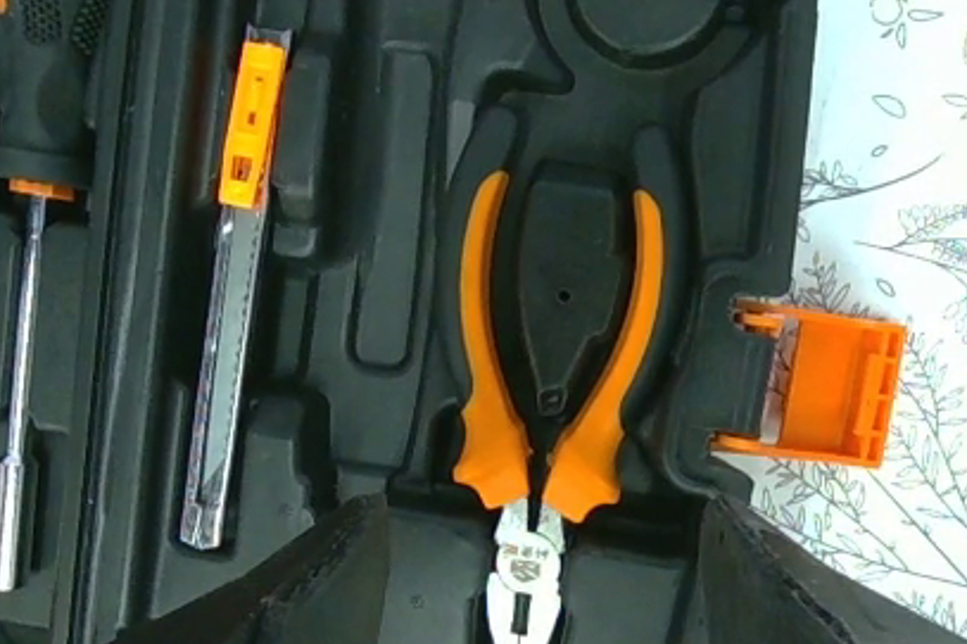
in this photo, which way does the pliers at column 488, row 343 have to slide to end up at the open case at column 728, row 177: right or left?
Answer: right
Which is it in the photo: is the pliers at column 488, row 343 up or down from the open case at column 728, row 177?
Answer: down
